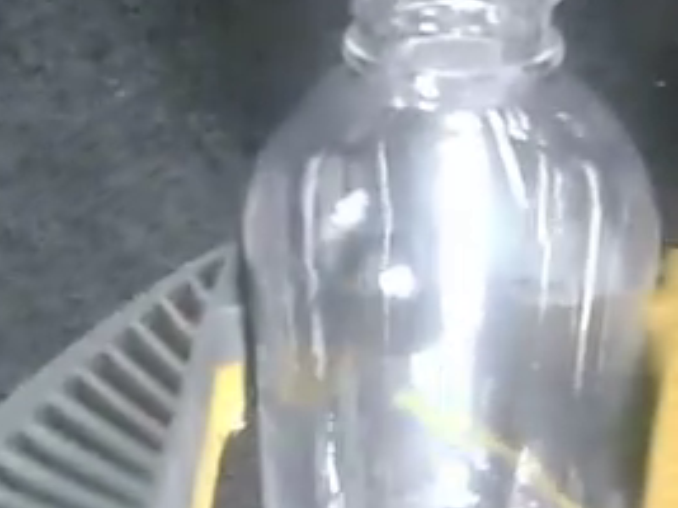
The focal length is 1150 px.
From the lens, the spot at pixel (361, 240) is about 11.2 cm away.
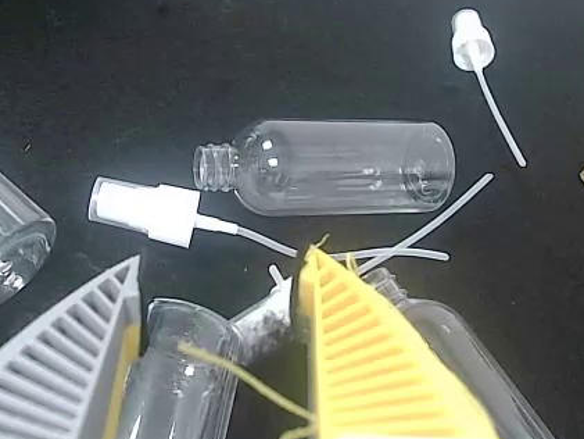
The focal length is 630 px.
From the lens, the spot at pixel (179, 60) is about 32.2 cm away.
